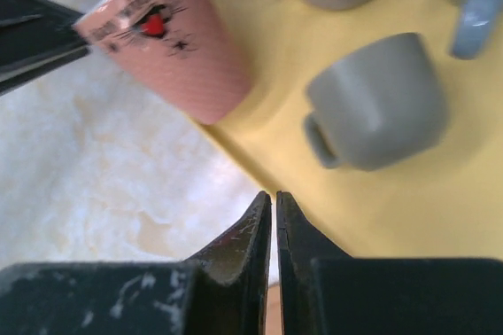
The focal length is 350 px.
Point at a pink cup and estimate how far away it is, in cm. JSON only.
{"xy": [158, 25], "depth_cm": 16.9}
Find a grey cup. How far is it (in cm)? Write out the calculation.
Location: (381, 112)
Endpoints: (349, 55), (395, 161)
Apparent span = √((395 - 349)² + (161 - 55)²) = 116 px
Real span ≈ 5.3 cm
Depth = focal length × real span / apparent span = 350 × 5.3 / 116 = 16.0 cm
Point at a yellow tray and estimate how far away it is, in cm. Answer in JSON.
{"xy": [483, 194], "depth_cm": 19.3}
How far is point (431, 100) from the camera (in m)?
0.155
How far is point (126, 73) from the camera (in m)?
0.284
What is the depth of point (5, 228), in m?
0.318
